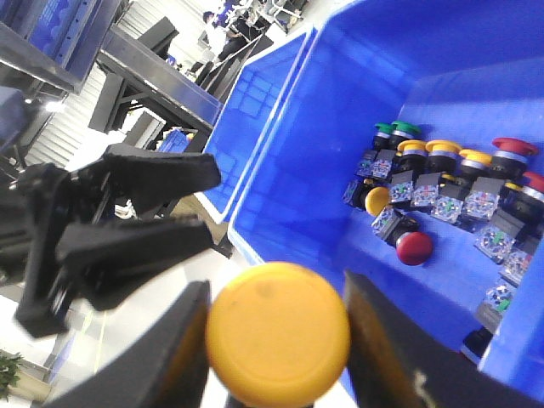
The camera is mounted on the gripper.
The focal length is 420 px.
Which is the far one, the yellow button near (278, 327) or the blue crate near (454, 68)?
Answer:
the blue crate
Estimate the red button near (414, 250)'s real width, not how big it looks in the image. Measure in mm.
Answer:
approximately 37 millimetres
